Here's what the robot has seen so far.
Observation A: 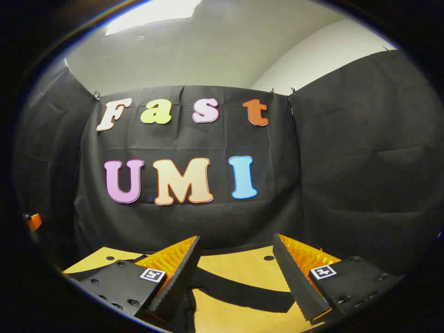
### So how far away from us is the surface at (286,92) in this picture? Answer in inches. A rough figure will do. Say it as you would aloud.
Forty-four inches.

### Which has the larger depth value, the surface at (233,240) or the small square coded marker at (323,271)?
The surface at (233,240).

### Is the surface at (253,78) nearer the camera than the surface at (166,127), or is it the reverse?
The surface at (166,127).

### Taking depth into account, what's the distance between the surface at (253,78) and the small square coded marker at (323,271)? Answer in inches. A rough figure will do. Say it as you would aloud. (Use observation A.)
Seventy-three inches.

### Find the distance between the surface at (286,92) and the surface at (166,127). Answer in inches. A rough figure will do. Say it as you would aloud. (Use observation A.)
Forty-one inches.

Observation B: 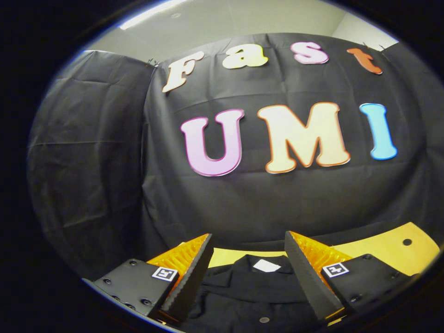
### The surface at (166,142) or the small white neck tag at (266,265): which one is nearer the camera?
The small white neck tag at (266,265).

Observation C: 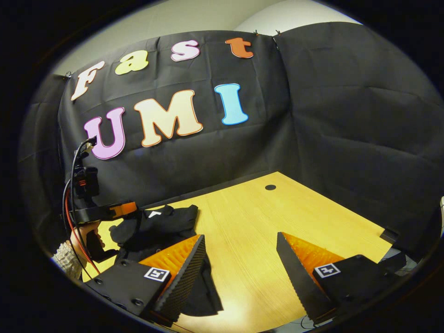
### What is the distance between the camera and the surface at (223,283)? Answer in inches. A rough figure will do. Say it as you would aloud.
Nine inches.

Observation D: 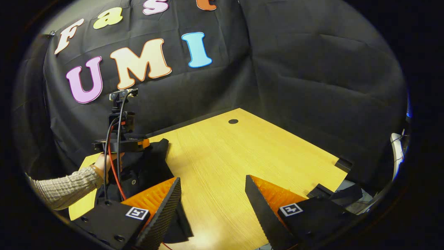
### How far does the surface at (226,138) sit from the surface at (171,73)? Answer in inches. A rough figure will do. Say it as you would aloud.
Twenty-two inches.

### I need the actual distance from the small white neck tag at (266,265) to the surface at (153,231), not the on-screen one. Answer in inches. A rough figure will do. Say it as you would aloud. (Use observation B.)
Twenty-eight inches.

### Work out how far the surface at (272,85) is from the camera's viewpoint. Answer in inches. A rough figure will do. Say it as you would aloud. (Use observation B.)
Twenty-two inches.

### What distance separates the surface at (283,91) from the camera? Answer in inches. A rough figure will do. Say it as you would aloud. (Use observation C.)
Thirty-four inches.

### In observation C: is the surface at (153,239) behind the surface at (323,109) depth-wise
No.

